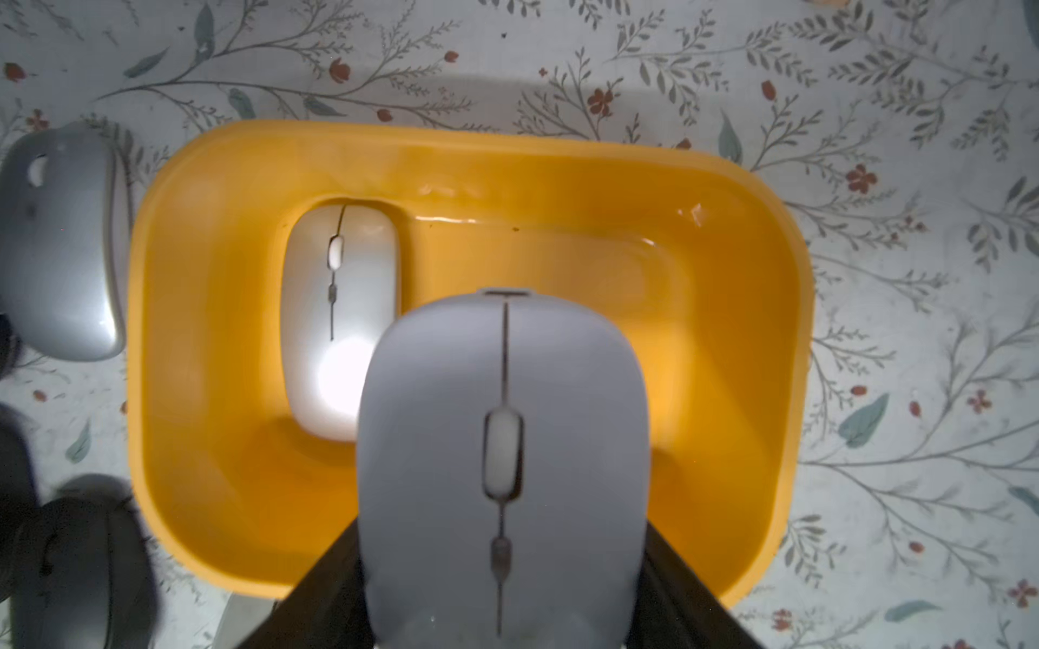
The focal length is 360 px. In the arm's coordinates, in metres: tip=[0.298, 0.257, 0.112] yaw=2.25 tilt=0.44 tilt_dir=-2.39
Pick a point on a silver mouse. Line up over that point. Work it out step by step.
Silver mouse: at (77, 278)
Spot straight below the gripper: (505, 525)
Gap right in the image ≈ -0.213 m
Gap up in the image ≈ 0.064 m
Image right, in the arm's axes = (cos(yaw), sin(yaw)) = (cos(2.25), sin(2.25)) = (-0.628, 0.778)
Image up, in the arm's axes = (-sin(yaw), cos(yaw)) = (-0.778, -0.628)
Move = gap right · image right + gap up · image up = -0.213 · (-0.628, 0.778) + 0.064 · (-0.778, -0.628) = (0.084, -0.206) m
Target = tip + move = (0.298, 0.257) + (0.084, -0.206) = (0.382, 0.051) m
Distance to move = √(0.084² + (-0.206)²) = 0.222 m
Already lined up (within 0.02 m)? 0.222 ≥ 0.02, so no
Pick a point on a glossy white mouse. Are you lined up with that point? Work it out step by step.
Glossy white mouse: at (341, 280)
Spot straight below the gripper: (505, 525)
Gap right in the image ≈ -0.080 m
Gap up in the image ≈ 0.065 m
Image right, in the arm's axes = (cos(yaw), sin(yaw)) = (cos(2.25), sin(2.25)) = (-0.628, 0.778)
Image up, in the arm's axes = (-sin(yaw), cos(yaw)) = (-0.778, -0.628)
Move = gap right · image right + gap up · image up = -0.080 · (-0.628, 0.778) + 0.065 · (-0.778, -0.628) = (0.000, -0.103) m
Target = tip + move = (0.298, 0.257) + (0.000, -0.103) = (0.298, 0.154) m
Distance to move = √(0.000² + (-0.103)²) = 0.103 m
Lined up (within 0.02 m)? 0.103 ≥ 0.02, so no
